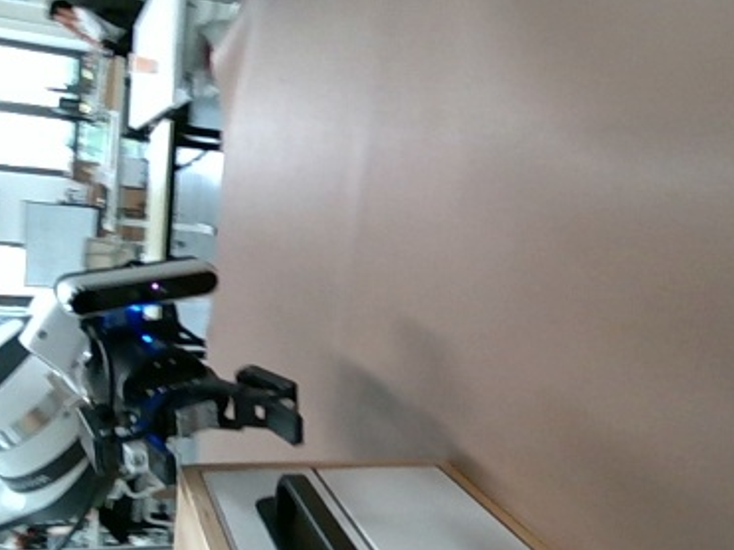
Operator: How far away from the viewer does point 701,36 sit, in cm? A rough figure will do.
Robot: 38 cm.
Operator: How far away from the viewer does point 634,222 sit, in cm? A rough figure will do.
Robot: 42 cm.
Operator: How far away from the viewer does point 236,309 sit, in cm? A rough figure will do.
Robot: 134 cm.
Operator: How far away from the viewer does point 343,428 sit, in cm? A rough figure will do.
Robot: 81 cm.
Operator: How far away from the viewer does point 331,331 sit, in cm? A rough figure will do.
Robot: 86 cm.
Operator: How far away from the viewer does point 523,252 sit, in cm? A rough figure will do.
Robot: 52 cm.
